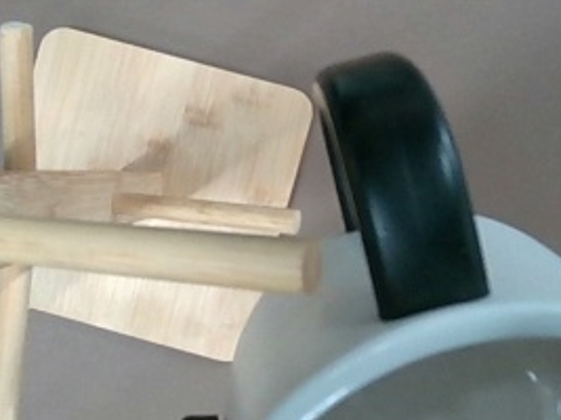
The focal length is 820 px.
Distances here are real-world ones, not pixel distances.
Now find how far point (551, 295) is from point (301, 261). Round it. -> roughly 0.04 m
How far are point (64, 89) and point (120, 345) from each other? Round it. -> That's roughly 0.15 m.
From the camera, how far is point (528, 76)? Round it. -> Looks like 0.47 m.
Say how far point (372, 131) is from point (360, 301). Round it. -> They're about 0.03 m apart.
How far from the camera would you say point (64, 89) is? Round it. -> 0.46 m, roughly.
